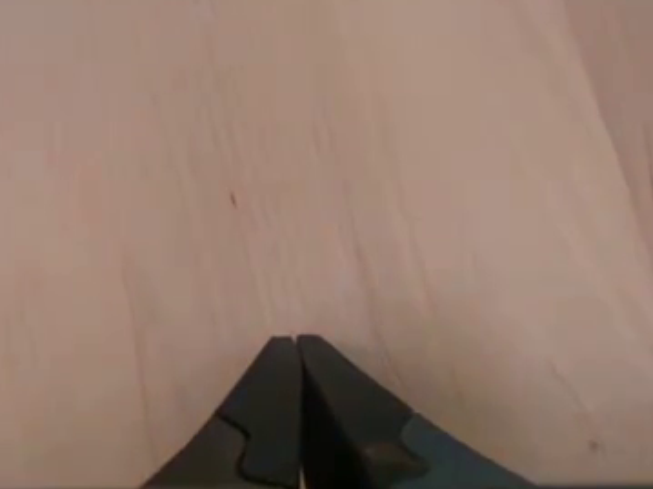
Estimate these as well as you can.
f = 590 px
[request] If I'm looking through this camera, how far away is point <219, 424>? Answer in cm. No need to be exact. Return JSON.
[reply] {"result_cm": 7}
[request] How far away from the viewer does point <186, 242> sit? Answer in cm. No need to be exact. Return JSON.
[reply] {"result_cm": 12}
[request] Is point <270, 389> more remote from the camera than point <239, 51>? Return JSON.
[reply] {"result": false}
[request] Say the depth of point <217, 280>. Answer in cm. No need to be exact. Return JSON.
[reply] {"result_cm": 12}
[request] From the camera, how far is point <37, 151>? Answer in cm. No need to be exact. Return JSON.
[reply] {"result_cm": 13}
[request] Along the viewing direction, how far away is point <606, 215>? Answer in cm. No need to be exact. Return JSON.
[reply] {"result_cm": 12}
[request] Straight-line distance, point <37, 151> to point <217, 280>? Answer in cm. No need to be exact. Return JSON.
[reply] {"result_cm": 5}
